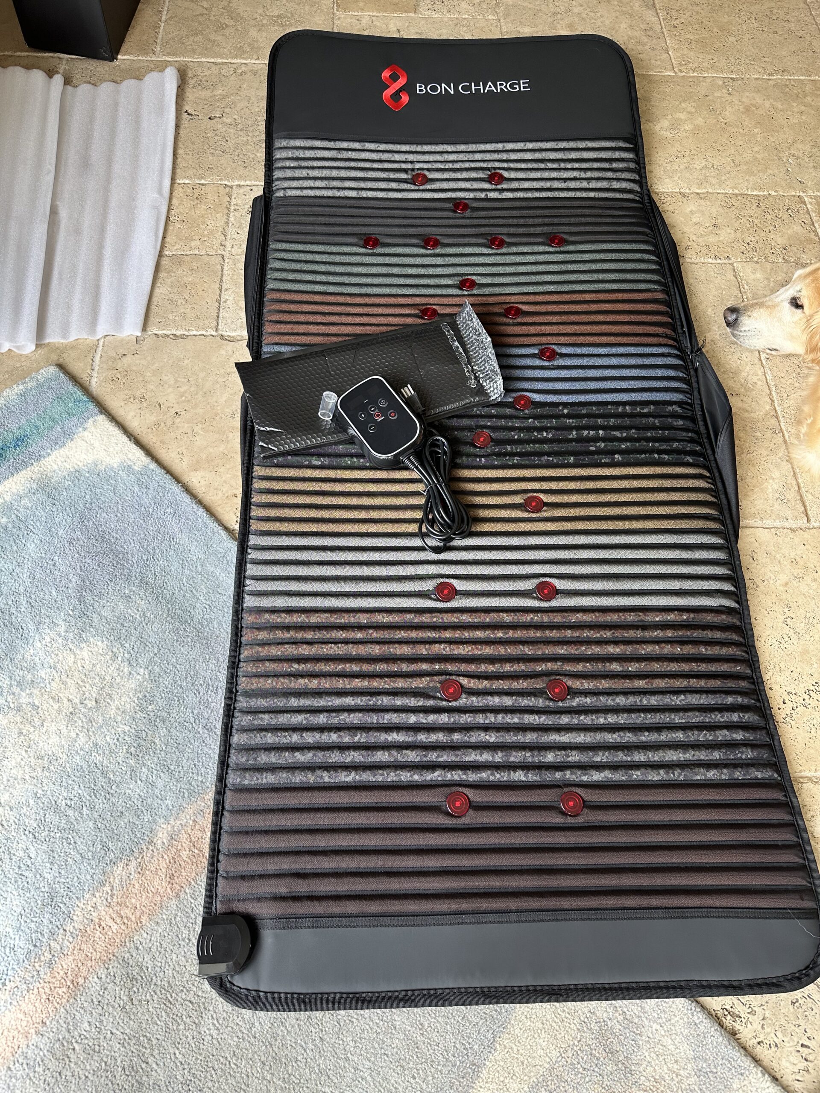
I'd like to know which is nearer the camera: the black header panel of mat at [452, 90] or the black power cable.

the black power cable

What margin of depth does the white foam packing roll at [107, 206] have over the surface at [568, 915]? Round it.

around 68 centimetres

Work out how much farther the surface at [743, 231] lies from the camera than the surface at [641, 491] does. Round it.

around 42 centimetres

